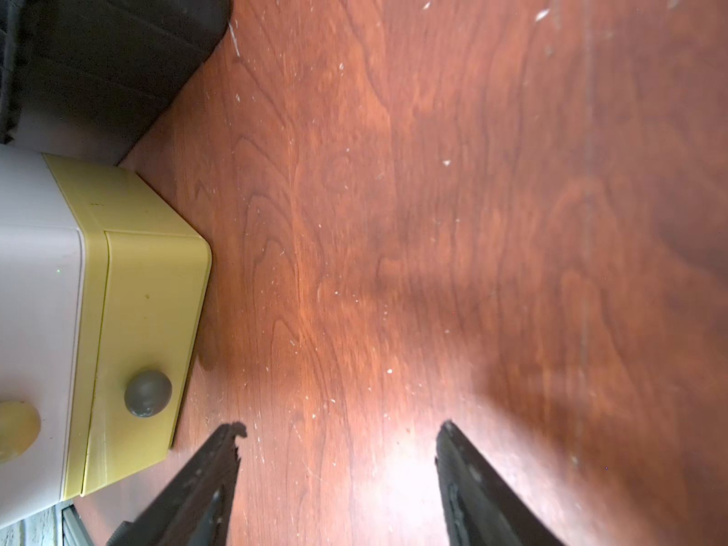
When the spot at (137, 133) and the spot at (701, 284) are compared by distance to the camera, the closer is the spot at (701, 284).
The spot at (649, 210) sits 0.085 m from the camera.
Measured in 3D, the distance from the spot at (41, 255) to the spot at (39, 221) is 0.021 m.
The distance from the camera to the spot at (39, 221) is 0.147 m.
